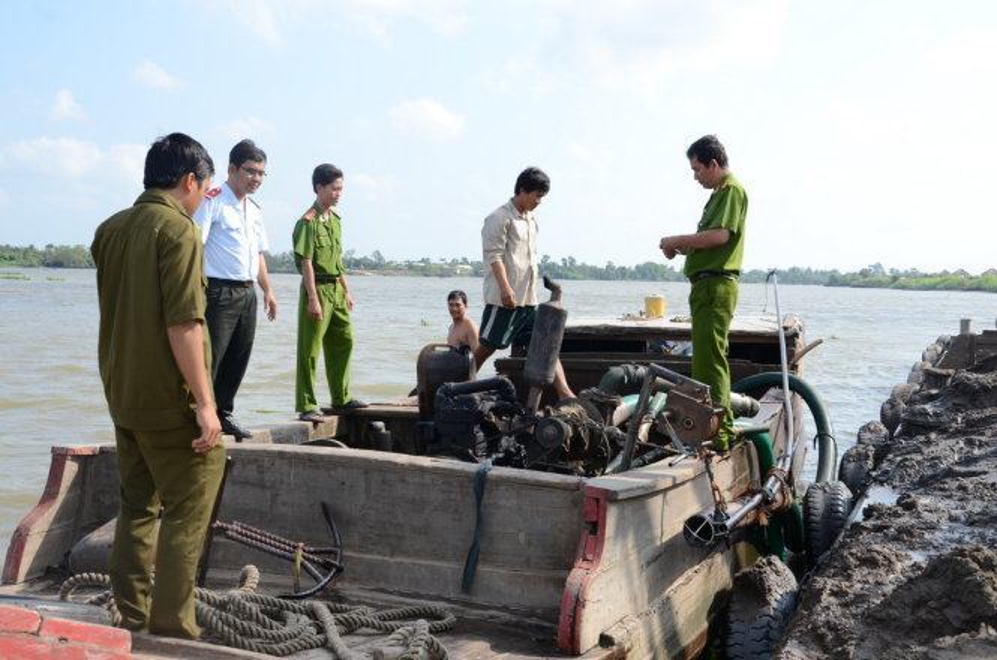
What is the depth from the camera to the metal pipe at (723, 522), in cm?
473.4
